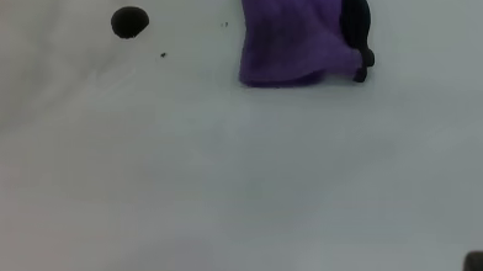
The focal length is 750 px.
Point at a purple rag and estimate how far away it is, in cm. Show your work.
Pixel: (306, 11)
Edges: (244, 15), (369, 15)
Size in pixels = 369 − 244 = 125 px
Actual size ≈ 9.7 cm
Distance = focal length × actual size / size in pixels = 750 × 9.7 / 125 = 58.2 cm
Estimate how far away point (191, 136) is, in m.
0.544
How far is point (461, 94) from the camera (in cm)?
54.9
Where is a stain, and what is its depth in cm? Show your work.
Pixel: (131, 19)
Edges: (116, 33), (141, 9)
Size in pixels = √((141 − 116)² + (33 − 9)²) = 35 px
Actual size ≈ 2.8 cm
Distance = focal length × actual size / size in pixels = 750 × 2.8 / 35 = 60.0 cm
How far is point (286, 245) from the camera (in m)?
0.496
